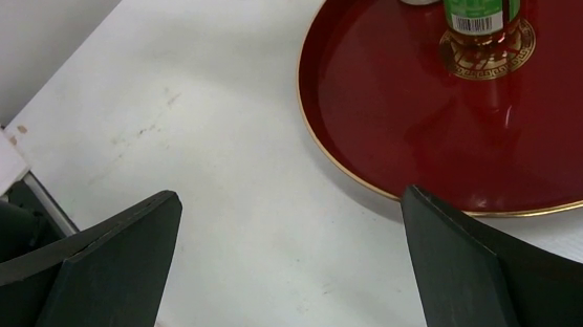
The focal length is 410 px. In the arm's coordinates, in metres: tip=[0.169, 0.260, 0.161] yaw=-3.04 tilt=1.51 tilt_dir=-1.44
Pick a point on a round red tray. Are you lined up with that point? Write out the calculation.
Round red tray: pixel (522, 130)
Going straight down, the gripper lands at: (393, 298)
Offset right in the image ≈ 0.102 m
Offset up in the image ≈ 0.093 m
Image right, in the arm's axes = (cos(yaw), sin(yaw)) = (cos(-3.04), sin(-3.04)) = (-0.995, -0.101)
Image up, in the arm's axes = (-sin(yaw), cos(yaw)) = (0.101, -0.995)
Move = offset right × image right + offset up × image up = 0.102 × (-0.995, -0.101) + 0.093 × (0.101, -0.995) = (-0.092, -0.103) m
New position = tip + move = (0.169, 0.260) + (-0.092, -0.103) = (0.077, 0.157) m
Length of the move = √((-0.092)² + (-0.103)²) = 0.138 m
Lined up (within 0.02 m)? 0.138 ≥ 0.02, so no
